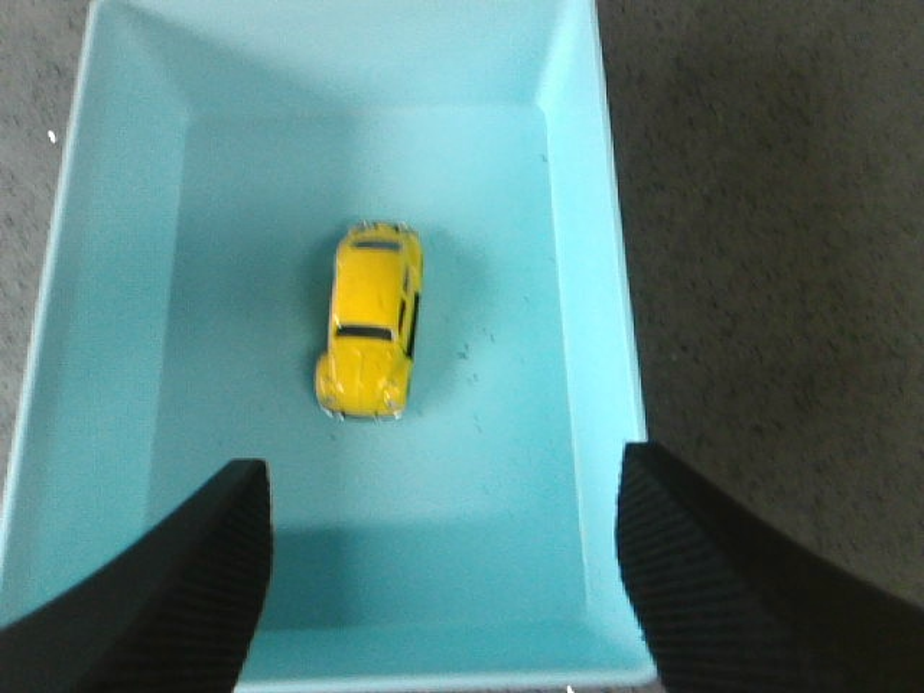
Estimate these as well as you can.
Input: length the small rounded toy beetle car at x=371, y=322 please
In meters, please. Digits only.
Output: 0.102
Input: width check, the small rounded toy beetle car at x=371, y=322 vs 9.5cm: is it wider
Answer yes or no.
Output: no
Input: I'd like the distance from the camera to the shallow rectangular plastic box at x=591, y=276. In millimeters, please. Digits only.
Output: 338
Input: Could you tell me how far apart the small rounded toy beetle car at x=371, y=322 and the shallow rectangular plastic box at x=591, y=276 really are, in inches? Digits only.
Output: 4.2
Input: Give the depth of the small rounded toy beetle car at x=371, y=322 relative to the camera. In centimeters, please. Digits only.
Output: 34.3
